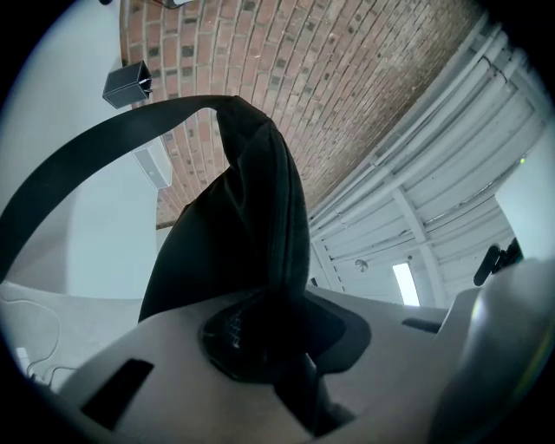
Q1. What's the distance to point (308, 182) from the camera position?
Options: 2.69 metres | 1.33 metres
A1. 1.33 metres

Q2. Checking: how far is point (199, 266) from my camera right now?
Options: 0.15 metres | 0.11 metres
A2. 0.11 metres

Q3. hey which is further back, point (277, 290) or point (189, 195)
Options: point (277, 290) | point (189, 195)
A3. point (189, 195)

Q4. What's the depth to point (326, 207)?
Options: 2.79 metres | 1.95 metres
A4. 1.95 metres

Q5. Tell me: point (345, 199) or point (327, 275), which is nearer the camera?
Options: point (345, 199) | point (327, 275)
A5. point (345, 199)

